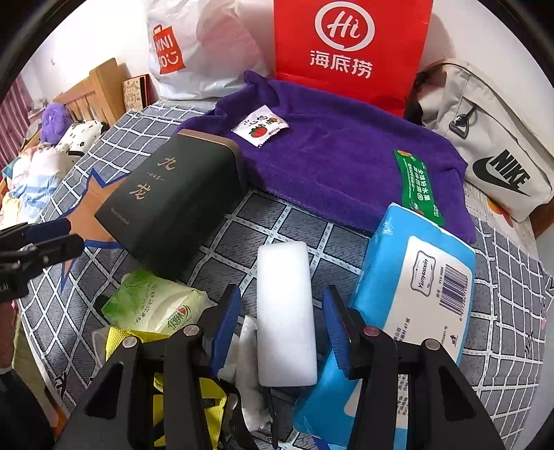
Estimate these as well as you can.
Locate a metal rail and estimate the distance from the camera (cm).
I can't find the metal rail in this picture.
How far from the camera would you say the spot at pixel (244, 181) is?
about 19.3cm
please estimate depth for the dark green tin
about 13.2cm
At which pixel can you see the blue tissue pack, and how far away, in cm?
(412, 298), 10.1cm
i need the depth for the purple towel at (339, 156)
about 23.8cm
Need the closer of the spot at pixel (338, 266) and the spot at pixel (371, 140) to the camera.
the spot at pixel (338, 266)
